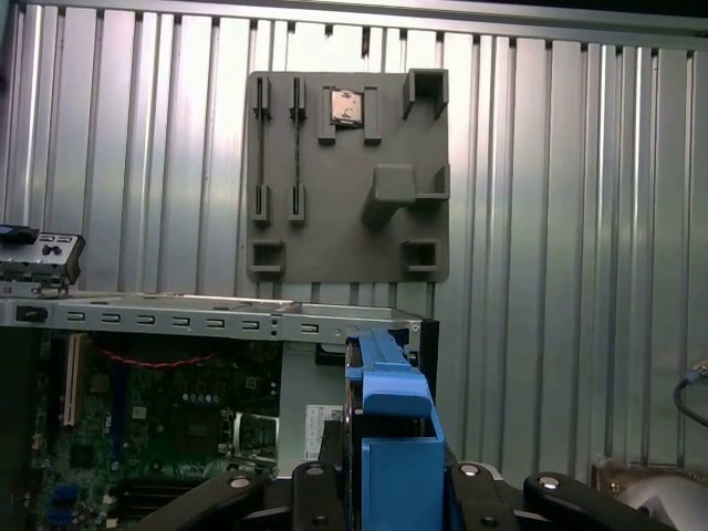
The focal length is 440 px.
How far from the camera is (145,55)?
0.449m

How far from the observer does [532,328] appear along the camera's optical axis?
0.457m

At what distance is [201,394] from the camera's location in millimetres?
424

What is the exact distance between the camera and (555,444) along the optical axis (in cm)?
45.4

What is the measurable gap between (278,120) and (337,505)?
41.6 centimetres

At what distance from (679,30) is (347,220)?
16.59 inches

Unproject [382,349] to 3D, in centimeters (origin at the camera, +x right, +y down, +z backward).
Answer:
(1.0, 2.8, -16.0)

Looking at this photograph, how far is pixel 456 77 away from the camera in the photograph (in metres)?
0.464

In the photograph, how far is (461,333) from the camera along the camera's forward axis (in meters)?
0.454

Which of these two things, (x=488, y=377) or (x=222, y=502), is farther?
(x=488, y=377)

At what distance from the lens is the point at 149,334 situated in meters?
0.286

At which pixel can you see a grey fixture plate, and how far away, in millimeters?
[349,178], 446 millimeters

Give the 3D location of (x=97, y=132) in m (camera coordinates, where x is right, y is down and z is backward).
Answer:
(-0.263, -0.143, -0.445)

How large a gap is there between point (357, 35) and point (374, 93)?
7.2 centimetres

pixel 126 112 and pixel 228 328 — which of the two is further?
pixel 126 112

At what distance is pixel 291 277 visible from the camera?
17.41 inches

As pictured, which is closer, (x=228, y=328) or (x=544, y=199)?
(x=228, y=328)

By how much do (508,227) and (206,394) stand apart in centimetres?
35.1
